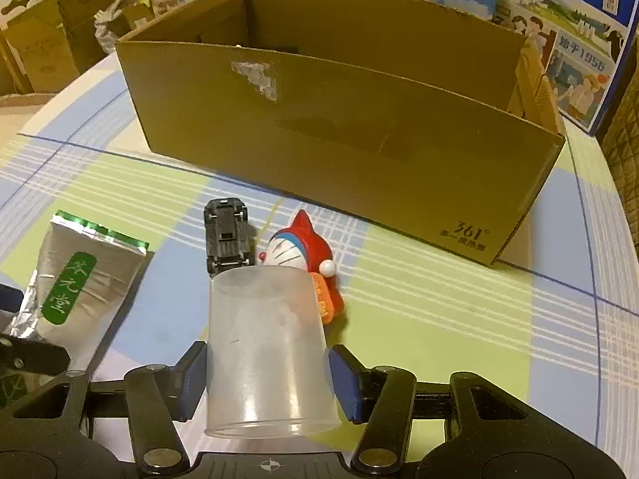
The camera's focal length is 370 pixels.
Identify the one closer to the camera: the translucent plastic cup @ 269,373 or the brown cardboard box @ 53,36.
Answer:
the translucent plastic cup
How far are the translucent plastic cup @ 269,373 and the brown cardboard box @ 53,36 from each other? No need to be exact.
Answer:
approx. 126 centimeters
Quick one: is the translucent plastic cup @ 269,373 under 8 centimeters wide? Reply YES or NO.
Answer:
YES
